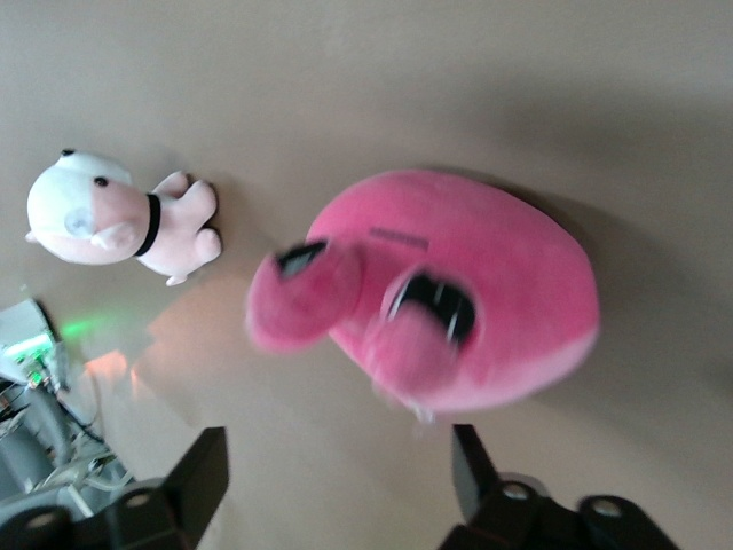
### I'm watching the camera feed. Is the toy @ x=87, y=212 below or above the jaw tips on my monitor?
above

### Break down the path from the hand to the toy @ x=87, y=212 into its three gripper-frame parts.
left by 0.249 metres; up by 0.090 metres; forward by 0.260 metres

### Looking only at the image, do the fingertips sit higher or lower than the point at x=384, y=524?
higher

